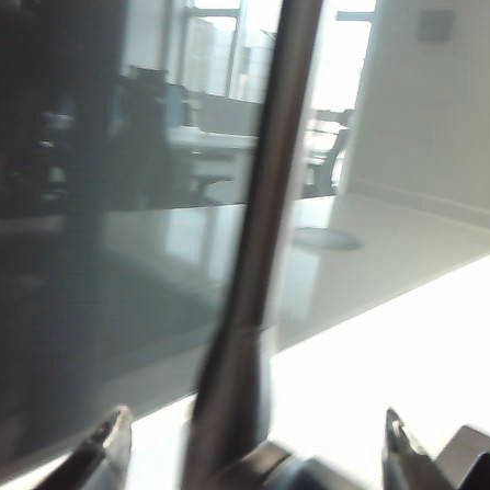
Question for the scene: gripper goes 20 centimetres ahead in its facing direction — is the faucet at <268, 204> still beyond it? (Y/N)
N
